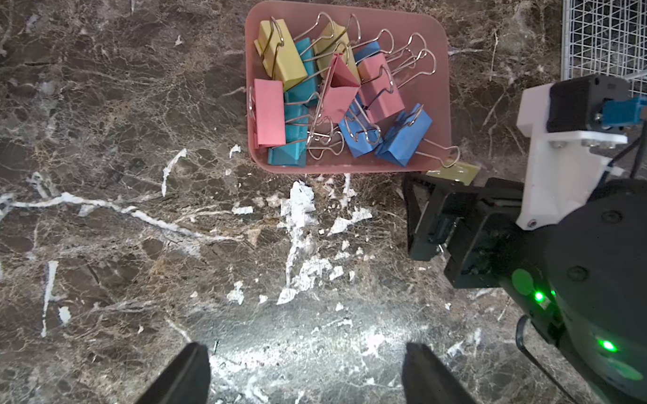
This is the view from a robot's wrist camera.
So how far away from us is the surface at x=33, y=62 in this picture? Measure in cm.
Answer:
23.6
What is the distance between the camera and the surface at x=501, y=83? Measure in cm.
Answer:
35.3
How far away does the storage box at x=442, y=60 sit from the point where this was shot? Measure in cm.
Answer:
33.0
